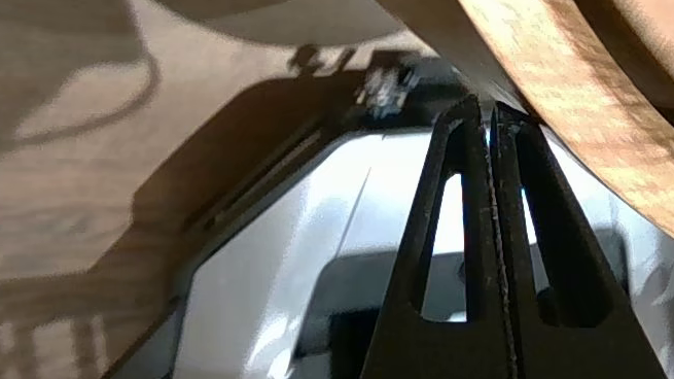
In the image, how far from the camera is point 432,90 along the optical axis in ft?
1.888

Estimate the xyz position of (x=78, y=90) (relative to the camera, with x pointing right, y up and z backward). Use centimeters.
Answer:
(-26.4, 10.5, -73.2)

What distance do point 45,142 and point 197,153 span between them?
0.151 m

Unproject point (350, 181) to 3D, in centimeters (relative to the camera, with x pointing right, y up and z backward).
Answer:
(1.2, 0.6, -51.1)

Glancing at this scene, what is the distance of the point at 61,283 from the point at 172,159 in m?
0.195

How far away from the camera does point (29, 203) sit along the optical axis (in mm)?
774

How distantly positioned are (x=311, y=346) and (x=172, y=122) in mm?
302

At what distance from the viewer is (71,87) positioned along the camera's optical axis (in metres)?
0.730

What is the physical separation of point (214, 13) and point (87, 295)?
0.359 metres

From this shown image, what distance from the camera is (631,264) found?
0.593 m

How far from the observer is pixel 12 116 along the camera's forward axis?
737mm

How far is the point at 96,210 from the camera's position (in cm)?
78.6

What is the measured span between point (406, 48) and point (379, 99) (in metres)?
0.241

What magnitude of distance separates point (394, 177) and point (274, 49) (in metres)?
0.294

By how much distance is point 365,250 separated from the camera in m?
0.535

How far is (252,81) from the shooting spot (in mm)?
753

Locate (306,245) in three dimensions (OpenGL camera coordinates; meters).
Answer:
(-0.022, -0.042, -0.525)

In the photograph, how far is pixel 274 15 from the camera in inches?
28.94
